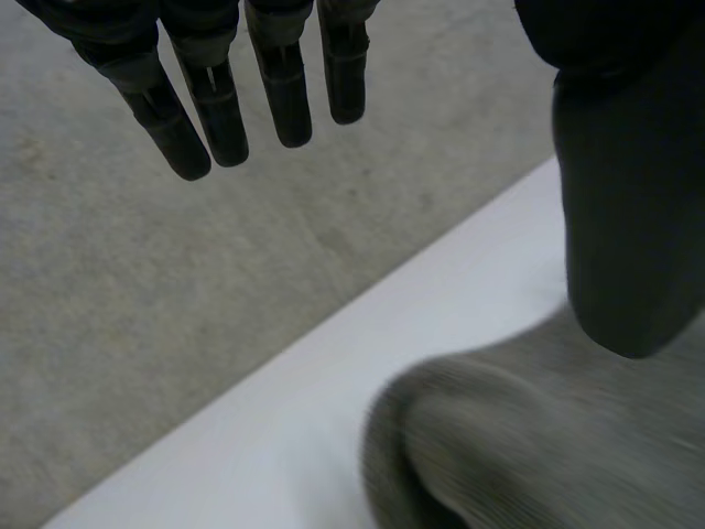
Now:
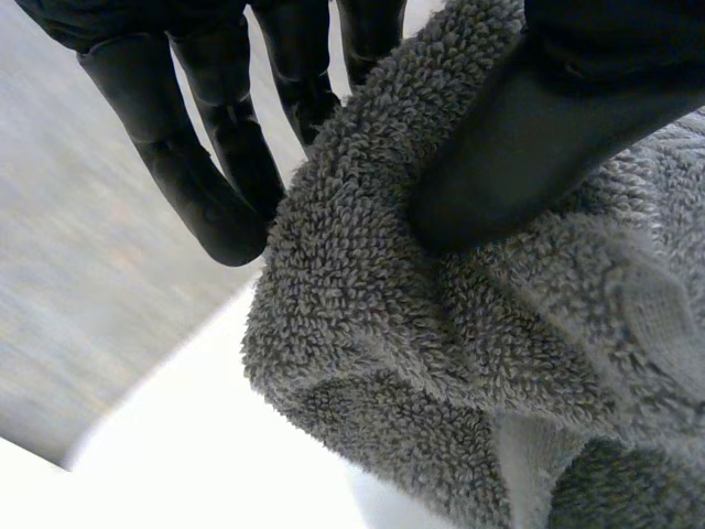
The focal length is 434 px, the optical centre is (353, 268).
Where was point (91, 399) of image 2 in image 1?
[60, 484]
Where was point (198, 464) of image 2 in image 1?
out of view
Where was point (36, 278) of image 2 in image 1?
[36, 359]
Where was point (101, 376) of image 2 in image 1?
[75, 461]
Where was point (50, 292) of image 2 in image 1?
[45, 373]
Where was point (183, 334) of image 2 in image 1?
[162, 427]
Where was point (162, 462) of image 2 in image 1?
out of view
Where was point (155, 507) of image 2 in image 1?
out of view
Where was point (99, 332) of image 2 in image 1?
[83, 416]
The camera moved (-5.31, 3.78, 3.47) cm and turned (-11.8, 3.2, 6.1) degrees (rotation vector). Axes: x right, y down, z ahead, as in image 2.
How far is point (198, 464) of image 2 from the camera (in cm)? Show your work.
Same point in image 1: out of view, so can't triangulate
Estimated depth ≈ 40.8 cm
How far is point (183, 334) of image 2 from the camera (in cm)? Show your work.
Same point in image 1: (162, 427)
Lens distortion: small
Corrected for the turn = (162, 427) rotated by (11.8, -3.2, -6.1) degrees = (157, 354)
Disparity in x = 157 - 183 = -26 px
Pixels from centre = 157 - 353 = -196 px
Depth = (focal length * move right - pixels from centre * move ahead) / disparity = (434 * (-5.31) - (-196) * 3.47) / (-26) = (-2304.54 - (-680.12)) / (-26) = -1624.42 / (-26) = 62.5 cm
